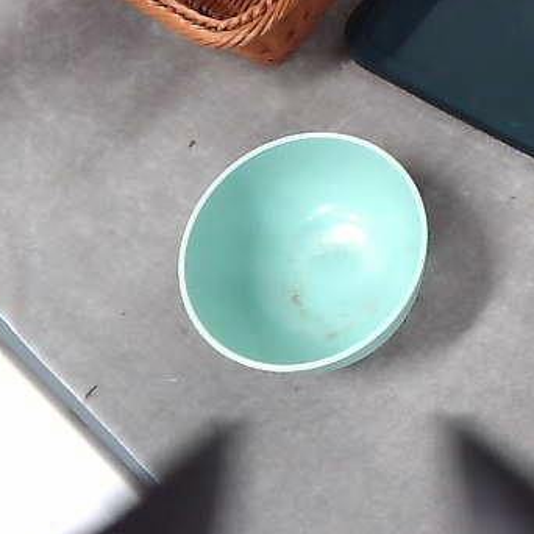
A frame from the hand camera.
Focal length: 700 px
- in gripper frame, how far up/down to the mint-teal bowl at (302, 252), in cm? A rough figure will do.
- Move 6 cm down.
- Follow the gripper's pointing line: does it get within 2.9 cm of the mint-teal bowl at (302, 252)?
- no
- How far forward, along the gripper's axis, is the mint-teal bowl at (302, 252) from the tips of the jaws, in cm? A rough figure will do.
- Close to 25 cm.
